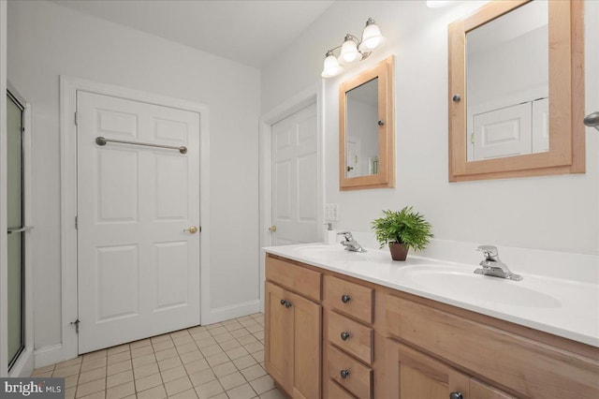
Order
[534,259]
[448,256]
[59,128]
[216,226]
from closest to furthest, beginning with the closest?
[534,259], [448,256], [59,128], [216,226]

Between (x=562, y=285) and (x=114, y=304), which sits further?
(x=114, y=304)

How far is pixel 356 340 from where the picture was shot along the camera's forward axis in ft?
3.39

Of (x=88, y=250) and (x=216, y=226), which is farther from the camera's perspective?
(x=216, y=226)

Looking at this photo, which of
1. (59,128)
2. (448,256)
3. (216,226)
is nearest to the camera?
(448,256)

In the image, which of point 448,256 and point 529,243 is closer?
point 529,243

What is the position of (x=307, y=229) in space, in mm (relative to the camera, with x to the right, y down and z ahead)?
(68, 259, 2283)

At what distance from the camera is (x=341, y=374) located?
1.09m

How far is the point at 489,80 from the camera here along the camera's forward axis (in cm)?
112

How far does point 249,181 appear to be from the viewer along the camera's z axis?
2.83 metres

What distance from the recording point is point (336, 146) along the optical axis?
1909mm

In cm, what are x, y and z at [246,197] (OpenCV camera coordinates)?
(-55, -2, 280)

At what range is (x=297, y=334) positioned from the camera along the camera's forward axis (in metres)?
1.36

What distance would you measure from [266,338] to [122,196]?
5.31 ft

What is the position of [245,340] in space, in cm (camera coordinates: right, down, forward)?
(-45, 117, 223)

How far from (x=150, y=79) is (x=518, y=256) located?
279cm

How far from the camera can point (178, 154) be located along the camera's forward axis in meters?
2.44

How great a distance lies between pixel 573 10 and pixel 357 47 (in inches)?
38.6

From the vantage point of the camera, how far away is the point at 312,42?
2164 mm

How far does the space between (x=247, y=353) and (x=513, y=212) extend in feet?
6.29

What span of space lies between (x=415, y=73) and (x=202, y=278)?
2357 millimetres

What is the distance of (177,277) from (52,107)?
5.28ft

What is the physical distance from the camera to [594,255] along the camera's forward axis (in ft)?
2.80
